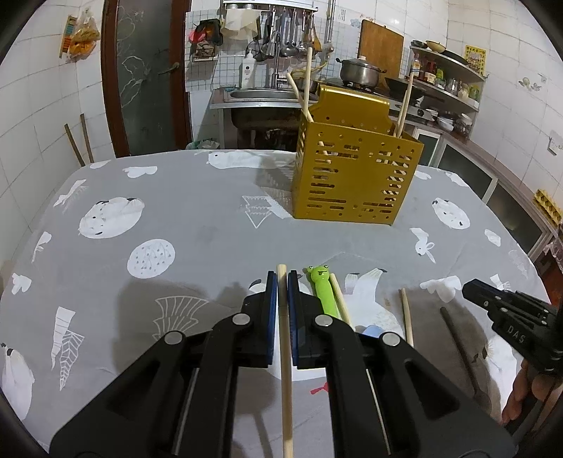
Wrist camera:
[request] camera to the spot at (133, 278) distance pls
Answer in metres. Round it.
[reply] 0.19
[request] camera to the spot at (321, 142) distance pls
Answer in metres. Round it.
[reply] 0.22
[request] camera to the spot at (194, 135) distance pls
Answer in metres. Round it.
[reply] 1.37
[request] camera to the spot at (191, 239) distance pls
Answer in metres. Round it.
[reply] 0.24
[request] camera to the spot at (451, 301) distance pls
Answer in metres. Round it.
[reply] 0.20
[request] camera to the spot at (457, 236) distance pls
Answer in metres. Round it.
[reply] 0.29
